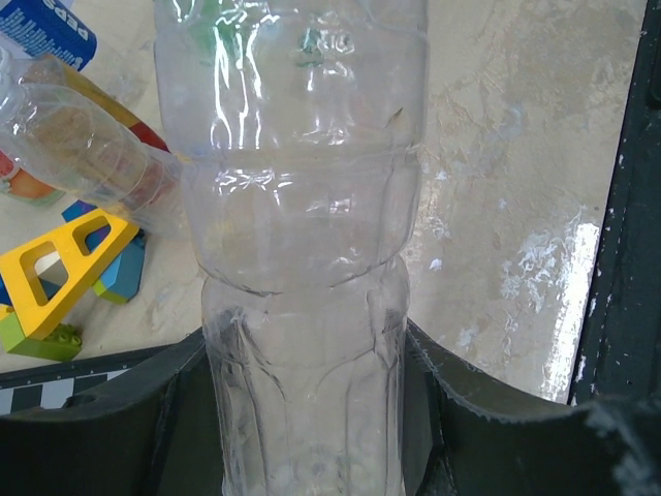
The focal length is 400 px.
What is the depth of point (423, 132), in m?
0.342
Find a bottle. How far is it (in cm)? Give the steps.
Location: (72, 144)
Edge pixels: (73, 194), (111, 117)
Size in pixels = sqrt((111 - 73)^2 + (194 - 117)^2) = 86 px
Actual size: about 5.9 cm
Distance = focal length * actual size / size in pixels = 400 * 5.9 / 86 = 27.4 cm
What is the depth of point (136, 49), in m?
0.500
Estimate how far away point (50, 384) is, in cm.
36.3
